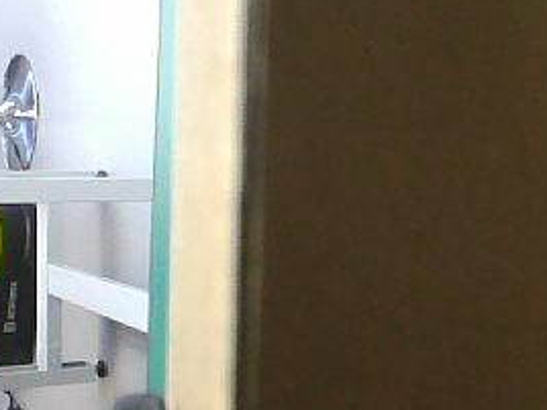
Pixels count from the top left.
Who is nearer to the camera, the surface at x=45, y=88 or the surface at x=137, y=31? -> Checking the surface at x=45, y=88 against the surface at x=137, y=31, the one with less depth is the surface at x=137, y=31.
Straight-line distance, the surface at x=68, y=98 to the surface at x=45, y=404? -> As the crow flies, the surface at x=68, y=98 to the surface at x=45, y=404 is 90 cm.
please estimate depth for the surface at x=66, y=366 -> From the lens, the surface at x=66, y=366 is about 260 cm away.
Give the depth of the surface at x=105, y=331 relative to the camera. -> Relative to the camera, the surface at x=105, y=331 sits at a depth of 253 cm.
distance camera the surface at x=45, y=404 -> The depth of the surface at x=45, y=404 is 287 cm.
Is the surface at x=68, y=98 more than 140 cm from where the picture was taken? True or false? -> True
